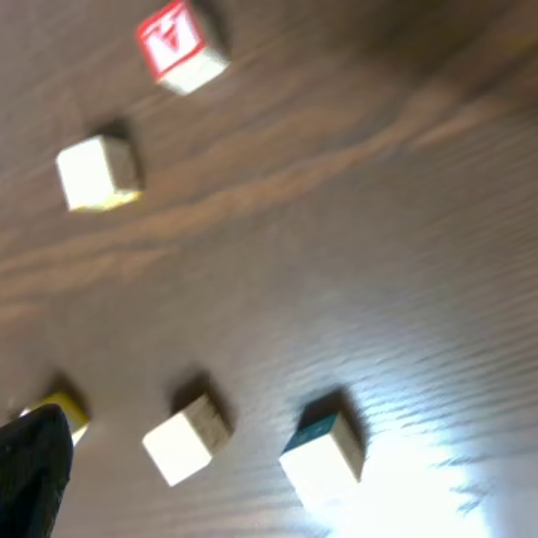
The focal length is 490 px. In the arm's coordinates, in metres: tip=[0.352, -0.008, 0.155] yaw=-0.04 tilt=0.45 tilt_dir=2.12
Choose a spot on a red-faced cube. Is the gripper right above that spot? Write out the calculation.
Red-faced cube: pixel (177, 36)
Where the gripper would land: (382, 315)
Gap right in the picture ≈ -0.100 m
Gap up in the picture ≈ 0.138 m
Picture right, in the arm's axes = (cos(yaw), sin(yaw)) = (cos(-0.04), sin(-0.04)) = (0.999, -0.040)
Picture up, in the arm's axes = (-sin(yaw), cos(yaw)) = (0.040, 0.999)
Move = gap right * picture right + gap up * picture up = -0.100 * (0.999, -0.040) + 0.138 * (0.040, 0.999) = (-0.094, 0.142) m
Goal = tip + move = (0.352, -0.008) + (-0.094, 0.142) = (0.258, 0.134) m
Length of the move = sqrt((-0.094)^2 + 0.142^2) = 0.170 m
Lined up (within 0.02 m)? 0.170 >= 0.02, so no
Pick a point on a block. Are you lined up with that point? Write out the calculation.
Block: pixel (187, 440)
Where the gripper would land: (382, 315)
Gap right in the picture ≈ -0.098 m
Gap up in the picture ≈ -0.069 m
Picture right, in the arm's axes = (cos(yaw), sin(yaw)) = (cos(-0.04), sin(-0.04)) = (0.999, -0.040)
Picture up, in the arm's axes = (-sin(yaw), cos(yaw)) = (0.040, 0.999)
Move = gap right * picture right + gap up * picture up = -0.098 * (0.999, -0.040) + (-0.069) * (0.040, 0.999) = (-0.101, -0.065) m
Goal = tip + move = (0.352, -0.008) + (-0.101, -0.065) = (0.251, -0.073) m
Length of the move = sqrt((-0.101)^2 + (-0.065)^2) = 0.120 m
Lined up (within 0.02 m)? 0.120 >= 0.02, so no
